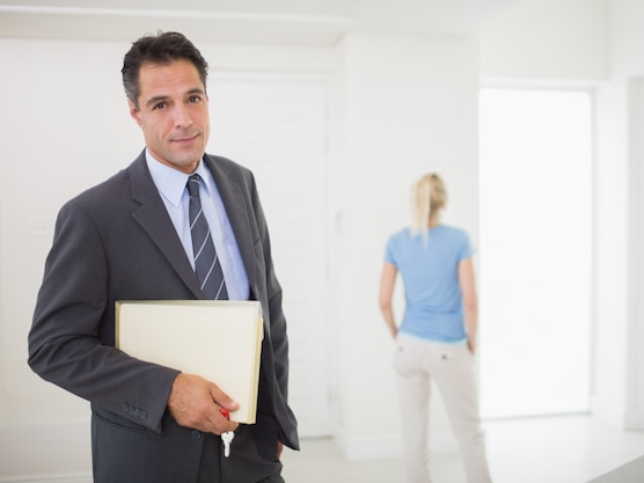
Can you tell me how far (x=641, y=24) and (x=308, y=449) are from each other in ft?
9.54

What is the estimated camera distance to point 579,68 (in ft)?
11.8

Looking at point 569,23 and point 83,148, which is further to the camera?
point 569,23

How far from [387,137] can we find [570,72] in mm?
1258

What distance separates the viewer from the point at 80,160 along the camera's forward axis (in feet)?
8.92

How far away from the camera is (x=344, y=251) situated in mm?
3303

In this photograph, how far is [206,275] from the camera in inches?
46.2

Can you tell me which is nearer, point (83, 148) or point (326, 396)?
point (83, 148)

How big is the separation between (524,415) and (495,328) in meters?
0.55

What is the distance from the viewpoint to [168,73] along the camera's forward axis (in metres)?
1.15

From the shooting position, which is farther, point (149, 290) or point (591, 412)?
point (591, 412)

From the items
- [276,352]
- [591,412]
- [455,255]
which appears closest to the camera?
[276,352]

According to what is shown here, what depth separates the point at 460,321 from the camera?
2.43 m

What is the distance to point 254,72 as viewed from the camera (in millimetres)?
3158

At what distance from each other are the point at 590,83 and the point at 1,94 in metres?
3.18

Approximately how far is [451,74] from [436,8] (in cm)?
52

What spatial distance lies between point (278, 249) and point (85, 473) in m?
1.42

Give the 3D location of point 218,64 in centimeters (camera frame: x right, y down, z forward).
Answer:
(-52, -90, 310)

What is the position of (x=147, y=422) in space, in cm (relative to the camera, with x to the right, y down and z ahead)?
(-29, 30, 101)

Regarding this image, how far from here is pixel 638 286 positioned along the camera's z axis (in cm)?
352

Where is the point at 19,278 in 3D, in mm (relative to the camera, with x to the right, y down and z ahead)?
(-1326, 162, 2696)

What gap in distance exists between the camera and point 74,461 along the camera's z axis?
2759 mm

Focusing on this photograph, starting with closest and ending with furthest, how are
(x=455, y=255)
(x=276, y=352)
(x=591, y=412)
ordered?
(x=276, y=352), (x=455, y=255), (x=591, y=412)
